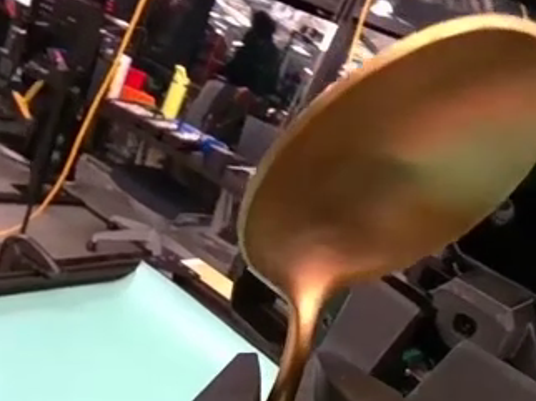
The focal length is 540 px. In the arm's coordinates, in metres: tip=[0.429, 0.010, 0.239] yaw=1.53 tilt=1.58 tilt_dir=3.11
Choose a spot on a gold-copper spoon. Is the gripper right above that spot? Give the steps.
Gold-copper spoon: pixel (406, 158)
Spot straight below the gripper: (284, 373)
Error right in the picture ≈ 0.003 m
Error up in the picture ≈ 0.009 m
Picture right, in the arm's axes = (cos(yaw), sin(yaw)) = (cos(1.53), sin(1.53)) = (0.041, 0.999)
Picture up, in the arm's axes = (-sin(yaw), cos(yaw)) = (-0.999, 0.041)
Move = error right · picture right + error up · picture up = 0.003 · (0.041, 0.999) + 0.009 · (-0.999, 0.041) = (-0.009, 0.003) m
New position = tip + move = (0.429, 0.010) + (-0.009, 0.003) = (0.420, 0.013) m
Length of the move = √((-0.009)² + 0.003²) = 0.009 m
Lined up (within 0.02 m)? 0.009 < 0.02, so yes
